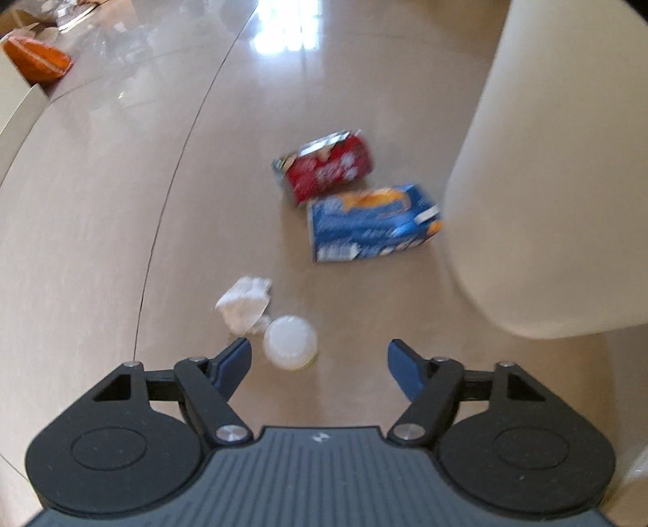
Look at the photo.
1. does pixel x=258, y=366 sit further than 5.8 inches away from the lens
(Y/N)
Y.
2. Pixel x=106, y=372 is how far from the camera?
The depth is 9.3 inches.
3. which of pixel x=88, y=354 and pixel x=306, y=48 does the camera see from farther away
That's pixel x=306, y=48.
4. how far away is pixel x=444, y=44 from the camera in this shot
15.7 inches from the camera.
